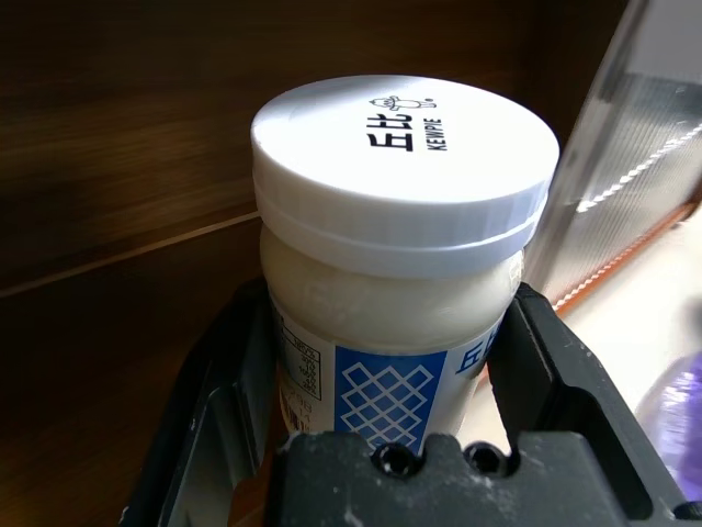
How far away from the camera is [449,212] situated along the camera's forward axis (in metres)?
0.06

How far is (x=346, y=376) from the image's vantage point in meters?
0.08

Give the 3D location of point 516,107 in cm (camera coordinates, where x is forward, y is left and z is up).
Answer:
(8.0, -3.1, 2.9)

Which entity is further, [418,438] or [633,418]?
[418,438]

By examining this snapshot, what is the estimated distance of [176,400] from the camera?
2.65 inches

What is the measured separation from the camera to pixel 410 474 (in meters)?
0.06

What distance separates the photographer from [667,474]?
60mm

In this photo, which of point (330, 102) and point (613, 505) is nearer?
point (613, 505)

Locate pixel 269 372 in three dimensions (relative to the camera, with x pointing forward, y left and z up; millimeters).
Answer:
(88, 16, -22)

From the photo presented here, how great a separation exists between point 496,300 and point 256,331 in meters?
0.04

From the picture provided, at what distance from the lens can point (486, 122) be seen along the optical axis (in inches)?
2.91

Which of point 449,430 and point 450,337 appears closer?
point 450,337

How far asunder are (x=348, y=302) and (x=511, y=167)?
31 millimetres

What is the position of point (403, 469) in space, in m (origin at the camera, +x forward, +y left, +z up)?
(0.063, -0.008, -0.030)

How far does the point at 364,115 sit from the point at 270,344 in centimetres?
4.8

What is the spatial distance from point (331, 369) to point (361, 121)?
4.3 cm

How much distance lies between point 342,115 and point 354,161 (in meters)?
0.02

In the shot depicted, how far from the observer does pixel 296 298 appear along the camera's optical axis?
0.229ft

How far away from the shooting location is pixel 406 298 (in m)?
0.06

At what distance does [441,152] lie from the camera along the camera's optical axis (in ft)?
0.21
